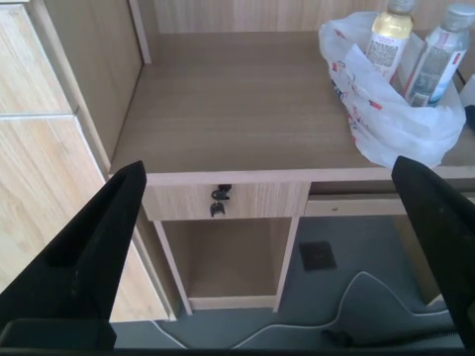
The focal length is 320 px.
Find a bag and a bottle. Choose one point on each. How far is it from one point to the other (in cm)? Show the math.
Bag: at (397, 129), depth ~ 45.0 cm
Bottle: at (447, 41), depth ~ 44.1 cm
Offset in the image plane ~ 13.9 cm
Depth offset = 45.0 - 44.1 = 0.9 cm
Total distance = sqrt(offset in the image plane**2 + depth offset**2) = sqrt(13.9**2 + 0.9**2) = 13.9 cm
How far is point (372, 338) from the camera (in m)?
1.018
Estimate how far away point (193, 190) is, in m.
0.536
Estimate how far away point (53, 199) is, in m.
0.532
